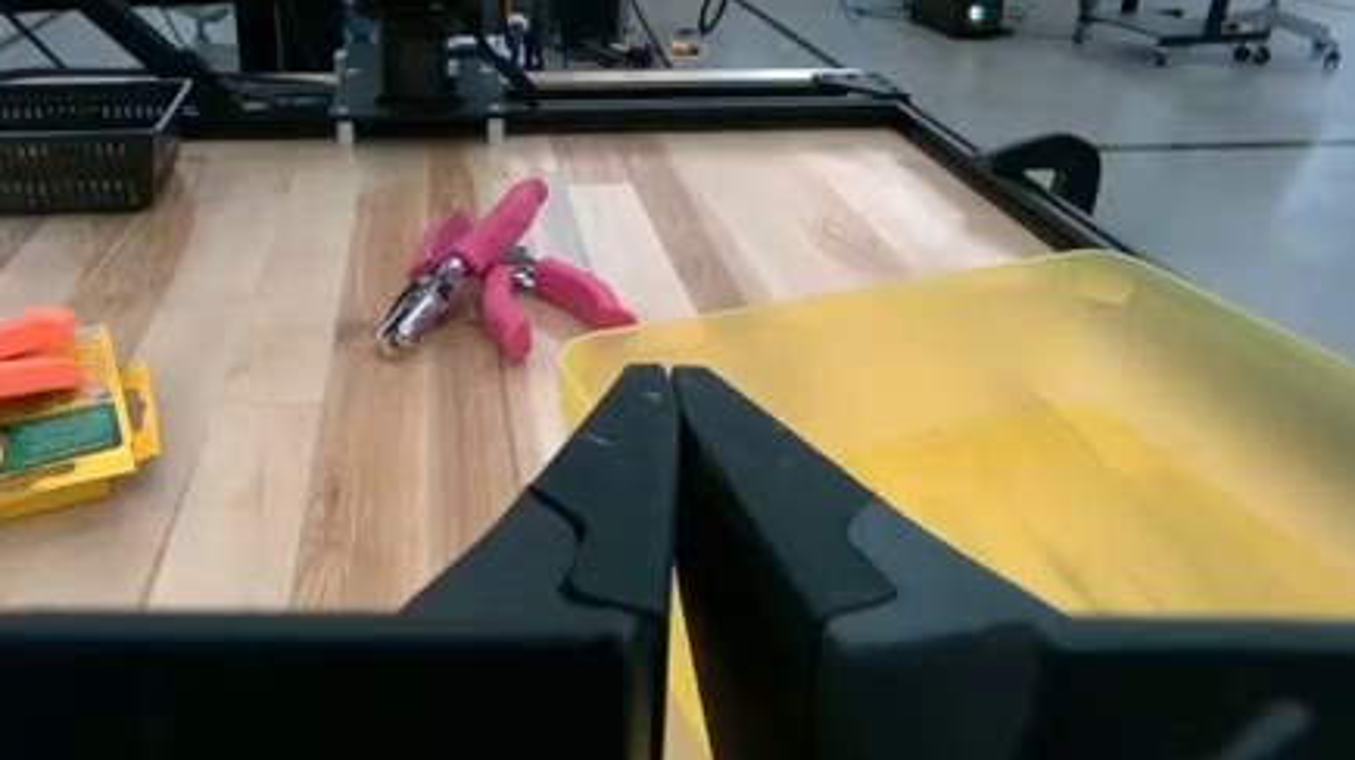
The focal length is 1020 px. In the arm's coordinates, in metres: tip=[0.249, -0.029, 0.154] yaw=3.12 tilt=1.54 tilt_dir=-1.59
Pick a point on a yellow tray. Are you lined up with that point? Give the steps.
Yellow tray: at (1172, 465)
Going straight down, the gripper lands: below the picture
Gap right in the picture ≈ 0.230 m
Gap up in the picture ≈ 0.237 m
Picture right, in the arm's axes = (cos(yaw), sin(yaw)) = (cos(3.12), sin(3.12)) = (-1.000, 0.022)
Picture up, in the arm's axes = (-sin(yaw), cos(yaw)) = (-0.022, -1.000)
Move = gap right × picture right + gap up × picture up = 0.230 × (-1.000, 0.022) + 0.237 × (-0.022, -1.000) = (-0.235, -0.232) m
Target = tip + move = (0.249, -0.029) + (-0.235, -0.232) = (0.014, -0.261) m
Length of the move = √((-0.235)² + (-0.232)²) = 0.330 m
Lined up (within 0.02 m)? 0.330 ≥ 0.02, so no
